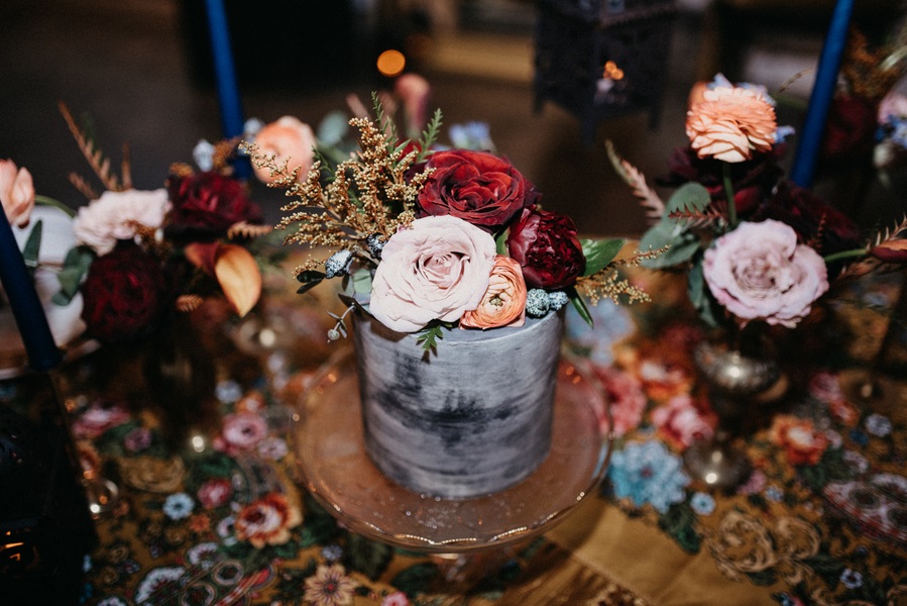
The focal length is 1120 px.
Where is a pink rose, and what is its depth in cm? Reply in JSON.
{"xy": [765, 273], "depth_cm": 90.2}
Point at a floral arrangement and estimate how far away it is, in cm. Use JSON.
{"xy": [439, 234], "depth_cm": 78.8}
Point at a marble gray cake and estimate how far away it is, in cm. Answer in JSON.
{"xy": [459, 405], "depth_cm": 84.2}
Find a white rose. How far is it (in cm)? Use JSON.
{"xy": [432, 273], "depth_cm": 78.9}
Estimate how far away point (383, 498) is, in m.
0.894
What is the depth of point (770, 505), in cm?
103.6
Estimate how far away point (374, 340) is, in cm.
83.9
